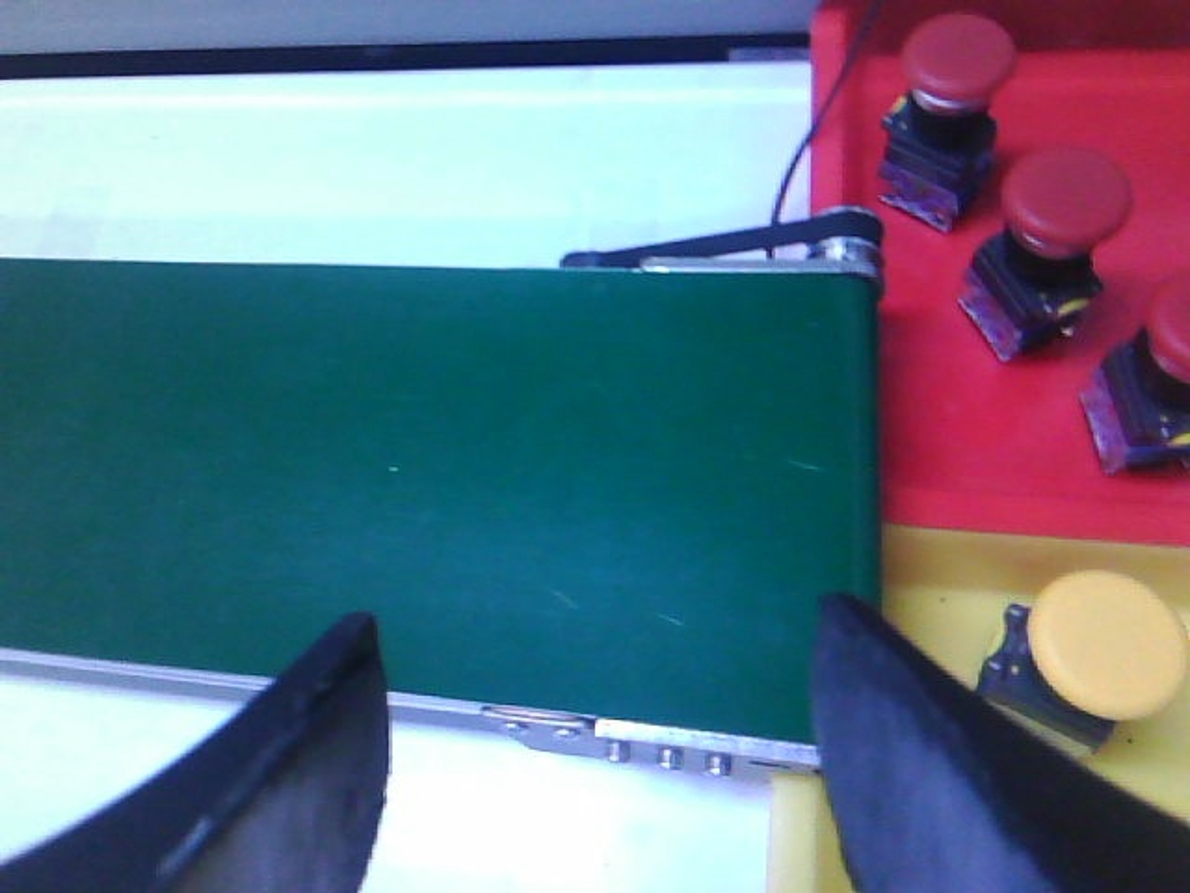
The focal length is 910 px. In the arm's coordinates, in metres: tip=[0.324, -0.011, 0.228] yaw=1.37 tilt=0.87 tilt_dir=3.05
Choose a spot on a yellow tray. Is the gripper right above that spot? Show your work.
Yellow tray: at (932, 570)
Where the gripper would land: (700, 837)
Error right in the image ~ 0.087 m
Error up in the image ~ 0.081 m
Image right, in the arm's axes = (cos(yaw), sin(yaw)) = (cos(1.37), sin(1.37)) = (0.199, 0.980)
Image up, in the arm's axes = (-sin(yaw), cos(yaw)) = (-0.980, 0.199)
Move = error right * image right + error up * image up = 0.087 * (0.199, 0.980) + 0.081 * (-0.980, 0.199) = (-0.062, 0.101) m
Goal = tip + move = (0.324, -0.011) + (-0.062, 0.101) = (0.262, 0.090) m
Length of the move = sqrt((-0.062)**2 + 0.101**2) = 0.119 m
Lined up (within 0.02 m)? 0.119 >= 0.02, so no
